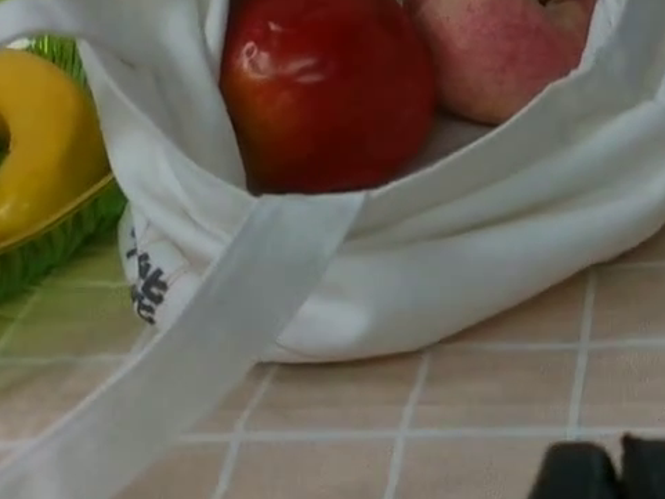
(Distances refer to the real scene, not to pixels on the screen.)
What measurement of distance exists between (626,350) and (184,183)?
0.139 meters

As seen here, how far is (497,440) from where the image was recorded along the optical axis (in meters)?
0.350

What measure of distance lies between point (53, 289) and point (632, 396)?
0.207m

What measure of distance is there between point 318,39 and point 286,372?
117mm

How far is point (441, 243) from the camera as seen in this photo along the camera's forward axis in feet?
1.170

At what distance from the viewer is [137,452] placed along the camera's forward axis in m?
0.336

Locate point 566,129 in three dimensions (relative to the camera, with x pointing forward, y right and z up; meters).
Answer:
(0.350, 0.066, 0.034)

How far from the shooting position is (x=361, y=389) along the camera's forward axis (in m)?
0.377

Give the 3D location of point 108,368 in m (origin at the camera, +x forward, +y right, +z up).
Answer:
(0.411, -0.068, -0.037)

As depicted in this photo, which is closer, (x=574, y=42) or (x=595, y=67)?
(x=595, y=67)

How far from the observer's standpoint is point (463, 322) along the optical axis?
37.1 cm

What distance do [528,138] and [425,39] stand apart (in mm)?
132

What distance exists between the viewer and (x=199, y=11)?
0.445m

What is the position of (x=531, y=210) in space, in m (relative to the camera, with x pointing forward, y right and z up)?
(0.359, 0.057, 0.011)

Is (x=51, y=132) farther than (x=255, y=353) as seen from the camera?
Yes

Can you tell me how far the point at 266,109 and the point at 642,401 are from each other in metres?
0.164

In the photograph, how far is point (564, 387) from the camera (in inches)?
14.26

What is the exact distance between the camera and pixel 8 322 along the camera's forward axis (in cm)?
44.1

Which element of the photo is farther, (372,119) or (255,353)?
(372,119)

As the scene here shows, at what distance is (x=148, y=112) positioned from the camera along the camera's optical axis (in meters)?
0.394
